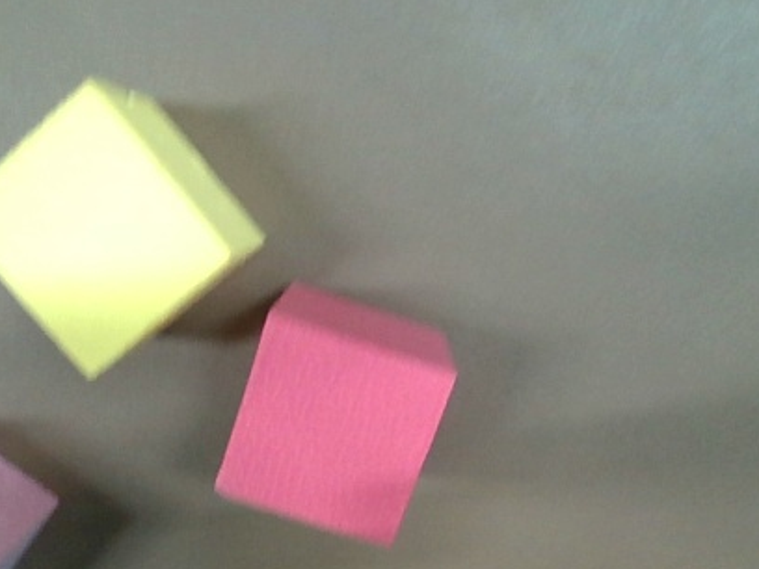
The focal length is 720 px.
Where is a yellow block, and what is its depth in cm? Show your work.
Pixel: (103, 222)
Edges: (29, 134), (179, 311)
Size in pixels = √((179 - 29)² + (311 - 134)²) = 232 px
Real size ≈ 6.4 cm
Distance from the camera = focal length · real size / size in pixels = 720 · 6.4 / 232 = 19.9 cm
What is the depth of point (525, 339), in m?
0.268
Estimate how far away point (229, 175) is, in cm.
25.8
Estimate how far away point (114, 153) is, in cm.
20.0
